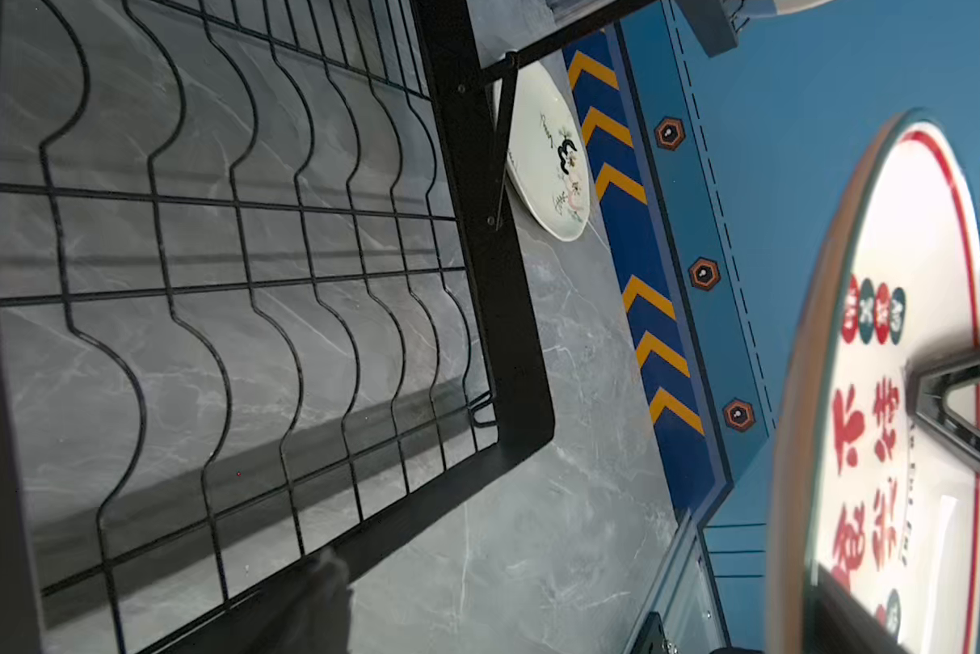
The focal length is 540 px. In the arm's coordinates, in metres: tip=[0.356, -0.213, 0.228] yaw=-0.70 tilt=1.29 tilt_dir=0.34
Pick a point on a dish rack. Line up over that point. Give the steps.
Dish rack: at (233, 352)
Spot straight below the gripper: (16, 612)
Offset right in the picture: about 0.041 m
Offset up in the picture: about 0.103 m
Picture right, in the arm's axes = (cos(yaw), sin(yaw)) = (cos(-0.70), sin(-0.70)) = (0.765, -0.644)
Picture up, in the arm's axes = (-sin(yaw), cos(yaw)) = (0.644, 0.765)
Move = offset right * picture right + offset up * picture up = 0.041 * (0.765, -0.644) + 0.103 * (0.644, 0.765) = (0.098, 0.052) m
Goal = tip + move = (0.356, -0.213) + (0.098, 0.052) = (0.454, -0.161) m
Distance to move = sqrt(0.098^2 + 0.052^2) = 0.111 m
Lined up already (within 0.02 m)? 0.111 >= 0.02, so no
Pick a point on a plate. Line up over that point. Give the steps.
Plate: at (879, 500)
Spot straight below the gripper: (16, 612)
Offset right in the picture: about 0.094 m
Offset up in the picture: about 0.023 m
Picture right, in the arm's axes = (cos(yaw), sin(yaw)) = (cos(-0.70), sin(-0.70)) = (0.765, -0.644)
Picture up, in the arm's axes = (-sin(yaw), cos(yaw)) = (0.644, 0.765)
Move = offset right * picture right + offset up * picture up = 0.094 * (0.765, -0.644) + 0.023 * (0.644, 0.765) = (0.087, -0.043) m
Goal = tip + move = (0.356, -0.213) + (0.087, -0.043) = (0.443, -0.256) m
Distance to move = sqrt(0.087^2 + (-0.043)^2) = 0.097 m
Lined up already (within 0.02 m)? 0.097 >= 0.02, so no
